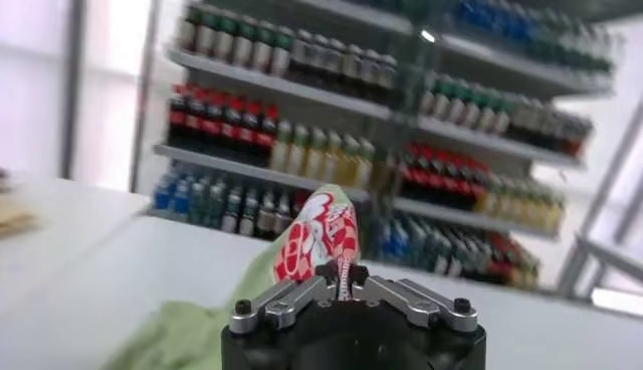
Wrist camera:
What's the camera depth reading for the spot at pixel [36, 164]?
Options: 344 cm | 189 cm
189 cm
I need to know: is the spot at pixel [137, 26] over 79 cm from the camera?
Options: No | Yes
Yes
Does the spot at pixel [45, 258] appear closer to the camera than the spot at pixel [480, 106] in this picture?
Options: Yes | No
Yes
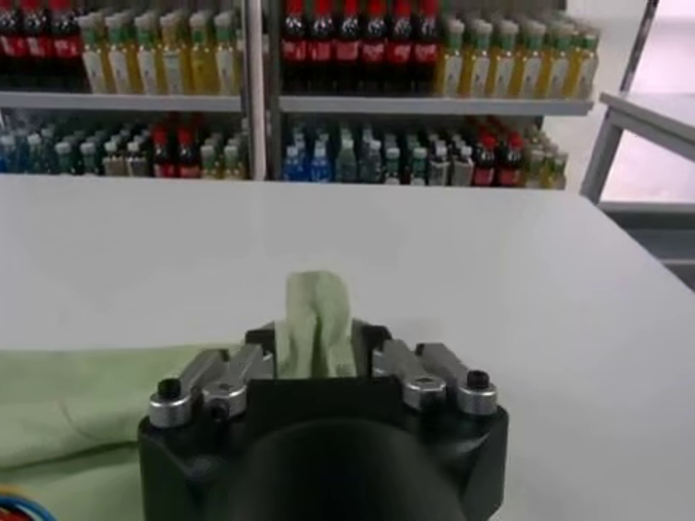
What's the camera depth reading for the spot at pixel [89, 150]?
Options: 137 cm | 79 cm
137 cm
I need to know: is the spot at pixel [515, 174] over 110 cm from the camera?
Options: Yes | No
Yes
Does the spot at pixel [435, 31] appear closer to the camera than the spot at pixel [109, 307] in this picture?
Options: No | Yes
No
